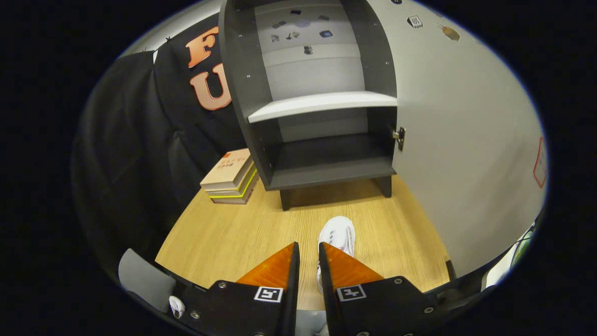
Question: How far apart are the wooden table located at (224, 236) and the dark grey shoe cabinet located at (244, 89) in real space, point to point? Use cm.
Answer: 42.9 centimetres

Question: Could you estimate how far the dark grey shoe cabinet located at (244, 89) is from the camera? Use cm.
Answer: 30.6 centimetres

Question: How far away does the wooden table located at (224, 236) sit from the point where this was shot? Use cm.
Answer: 39.3 centimetres

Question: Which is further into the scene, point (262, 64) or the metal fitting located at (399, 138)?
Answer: Point (262, 64)

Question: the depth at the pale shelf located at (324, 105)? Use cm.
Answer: 30.7 centimetres

